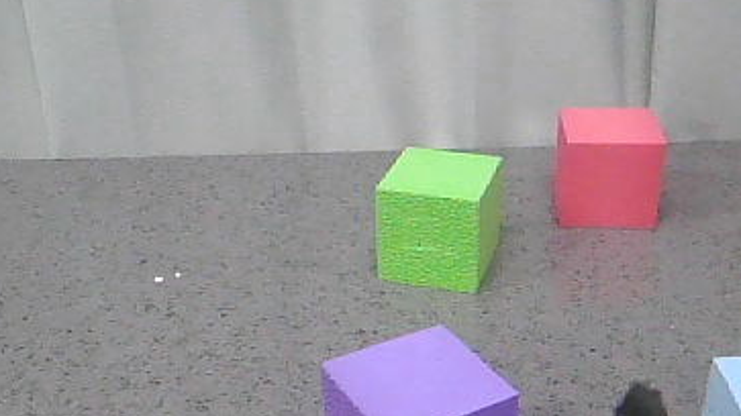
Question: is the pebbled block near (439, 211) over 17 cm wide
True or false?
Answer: False

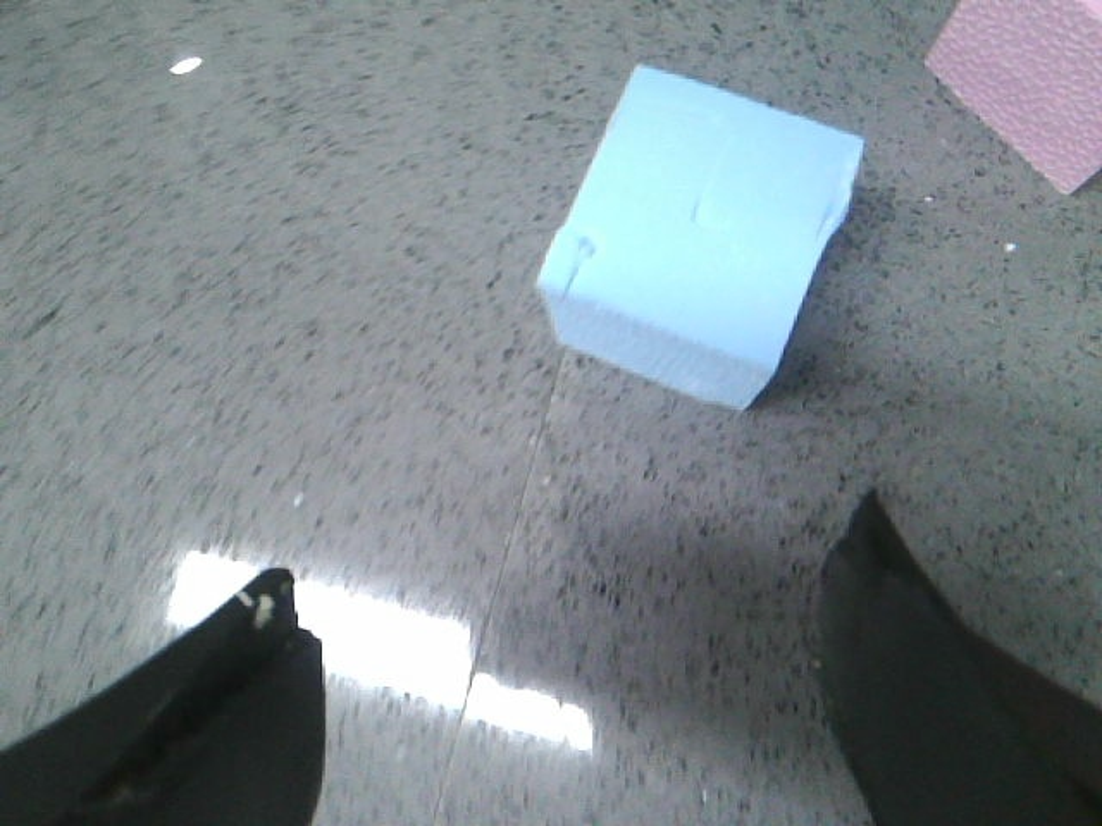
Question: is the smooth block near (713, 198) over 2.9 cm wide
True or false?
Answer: True

